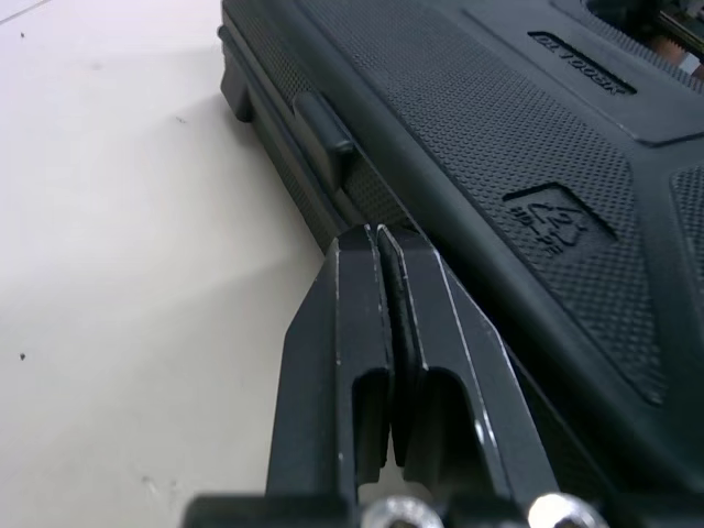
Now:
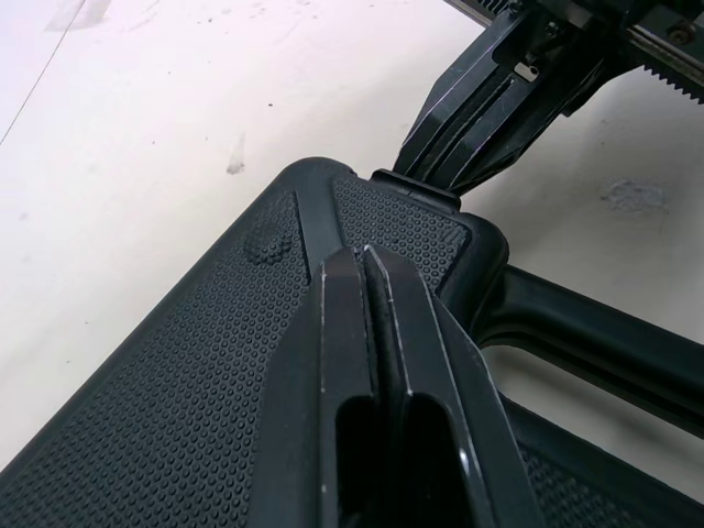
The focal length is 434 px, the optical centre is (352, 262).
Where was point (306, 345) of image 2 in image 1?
on the gripper
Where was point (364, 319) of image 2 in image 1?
on the gripper
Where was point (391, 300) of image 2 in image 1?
on the gripper
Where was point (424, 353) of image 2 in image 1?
on the gripper
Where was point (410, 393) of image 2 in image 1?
on the gripper
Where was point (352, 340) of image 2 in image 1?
on the gripper
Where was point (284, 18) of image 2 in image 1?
out of view
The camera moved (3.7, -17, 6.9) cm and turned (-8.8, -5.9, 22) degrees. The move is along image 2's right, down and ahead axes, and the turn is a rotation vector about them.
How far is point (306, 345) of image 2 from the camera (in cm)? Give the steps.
Same point in image 1: it moves with the camera, so can't triangulate
Estimated depth ≈ 6.4 cm
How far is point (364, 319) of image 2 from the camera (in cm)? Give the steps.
Same point in image 1: it moves with the camera, so can't triangulate
Estimated depth ≈ 6.7 cm
